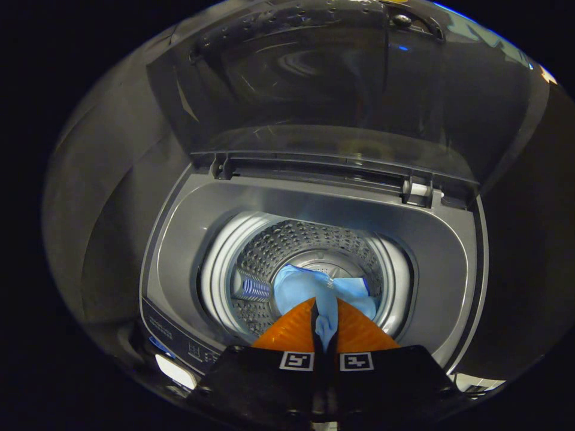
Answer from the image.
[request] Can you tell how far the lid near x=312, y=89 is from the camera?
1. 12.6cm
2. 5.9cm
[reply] 1
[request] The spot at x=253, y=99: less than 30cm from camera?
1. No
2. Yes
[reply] 2
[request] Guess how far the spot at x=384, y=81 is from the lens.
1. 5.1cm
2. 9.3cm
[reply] 2
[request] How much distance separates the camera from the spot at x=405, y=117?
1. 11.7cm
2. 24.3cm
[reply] 1
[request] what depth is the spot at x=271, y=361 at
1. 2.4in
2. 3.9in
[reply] 1
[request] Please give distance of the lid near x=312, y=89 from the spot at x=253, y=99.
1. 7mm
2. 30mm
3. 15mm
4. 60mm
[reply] 4
